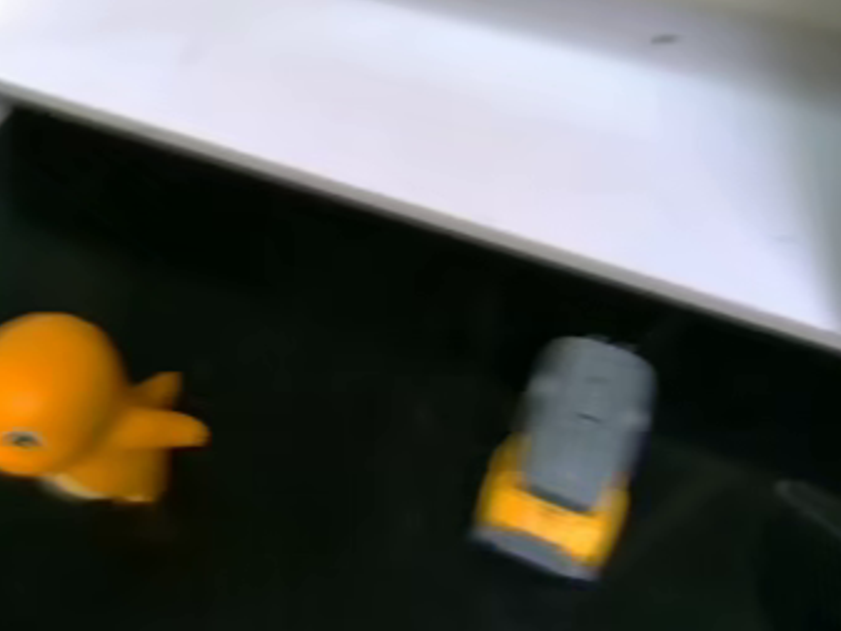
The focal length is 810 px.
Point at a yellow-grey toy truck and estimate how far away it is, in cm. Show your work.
Position in the image: (580, 460)
Opposite edges: (532, 564), (606, 342)
Size in the image = sqrt((606 - 532)^2 + (564 - 342)^2) = 234 px
True size ≈ 11.0 cm
Distance = focal length * true size / size in the image = 810 * 11.0 / 234 = 38.1 cm
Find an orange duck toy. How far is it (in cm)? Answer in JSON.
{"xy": [61, 412], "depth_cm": 32.1}
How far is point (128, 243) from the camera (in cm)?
51.7
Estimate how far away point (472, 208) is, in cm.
40.2
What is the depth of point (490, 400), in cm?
44.9
